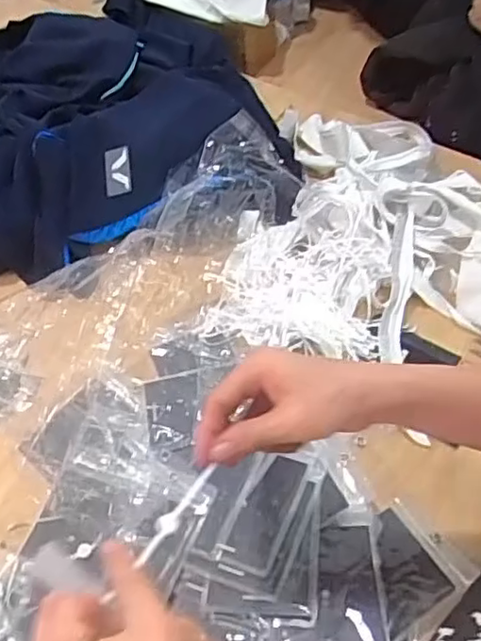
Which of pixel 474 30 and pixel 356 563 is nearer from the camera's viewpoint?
pixel 356 563

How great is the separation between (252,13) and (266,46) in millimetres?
55

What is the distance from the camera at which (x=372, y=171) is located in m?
0.77

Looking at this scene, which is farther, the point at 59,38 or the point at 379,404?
the point at 59,38

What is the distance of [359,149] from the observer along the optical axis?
2.512 feet

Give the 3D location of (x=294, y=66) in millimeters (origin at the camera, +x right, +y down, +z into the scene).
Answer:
(89, -417, 1037)

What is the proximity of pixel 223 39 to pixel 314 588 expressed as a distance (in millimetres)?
762

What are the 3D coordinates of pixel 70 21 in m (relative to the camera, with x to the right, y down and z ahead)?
(-0.237, -0.417, 0.874)

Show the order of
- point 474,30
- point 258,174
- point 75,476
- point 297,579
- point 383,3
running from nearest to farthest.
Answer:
point 297,579 → point 75,476 → point 258,174 → point 474,30 → point 383,3

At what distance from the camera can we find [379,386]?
0.41 meters

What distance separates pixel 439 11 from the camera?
86.9cm

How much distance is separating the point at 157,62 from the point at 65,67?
12.2 cm

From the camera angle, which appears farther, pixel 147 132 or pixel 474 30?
pixel 474 30

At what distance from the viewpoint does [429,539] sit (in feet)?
1.84

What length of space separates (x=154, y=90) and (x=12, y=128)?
181mm

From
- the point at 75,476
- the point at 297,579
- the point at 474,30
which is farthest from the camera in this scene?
the point at 474,30

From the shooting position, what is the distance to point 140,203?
72.9cm

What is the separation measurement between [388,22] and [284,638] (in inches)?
41.79

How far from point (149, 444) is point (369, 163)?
416 millimetres

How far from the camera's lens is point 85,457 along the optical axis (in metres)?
0.60

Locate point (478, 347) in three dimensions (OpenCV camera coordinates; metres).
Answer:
(0.241, 0.026, 0.662)

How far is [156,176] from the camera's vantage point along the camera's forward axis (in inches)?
28.68

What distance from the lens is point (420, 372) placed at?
42.3 cm
